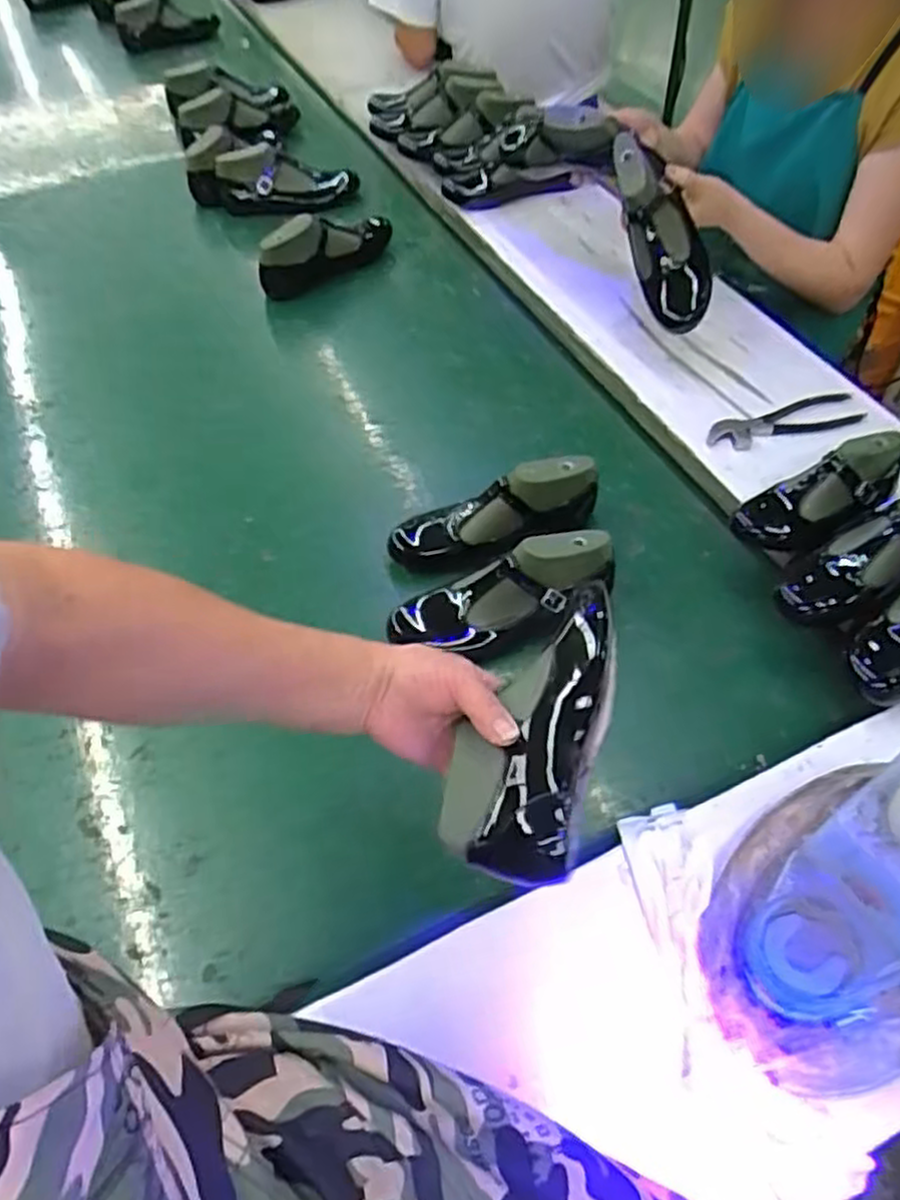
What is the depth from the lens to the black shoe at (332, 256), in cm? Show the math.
Opposite edges: (258, 277), (389, 220)
Real size across the line of sight ≈ 22.7 cm
Apparent size = √((389 − 258)² + (277 − 220)²) = 143 px
Focal length ≈ 770 px
Depth = focal length × real size ÷ apparent size = 770 × 22.7 ÷ 143 = 122.2 cm
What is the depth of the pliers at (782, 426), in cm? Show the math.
Opposite edges: (707, 446), (860, 411)
Real size across the line of sight ≈ 19.0 cm
Apparent size = √((860 − 707)² + (446 − 411)²) = 157 px
Depth = focal length × real size ÷ apparent size = 770 × 19.0 ÷ 157 = 93.2 cm
